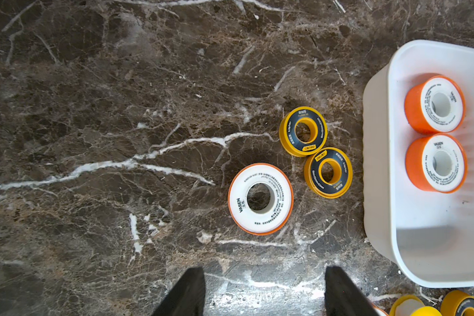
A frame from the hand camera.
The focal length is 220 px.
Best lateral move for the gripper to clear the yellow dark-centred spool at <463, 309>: left.
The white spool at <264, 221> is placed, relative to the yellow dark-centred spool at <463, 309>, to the left in this shot.
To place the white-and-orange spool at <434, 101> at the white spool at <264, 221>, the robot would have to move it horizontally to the left in the image.
